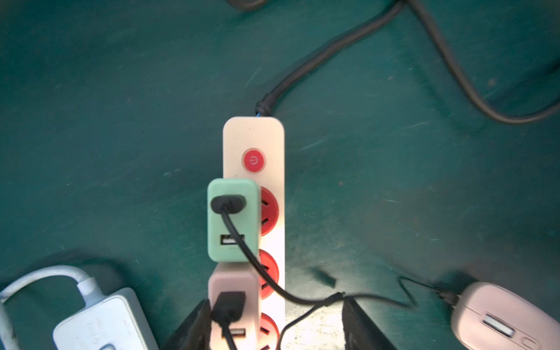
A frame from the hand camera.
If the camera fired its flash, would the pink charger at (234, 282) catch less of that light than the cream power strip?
no

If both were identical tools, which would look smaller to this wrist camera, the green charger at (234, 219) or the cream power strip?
the cream power strip

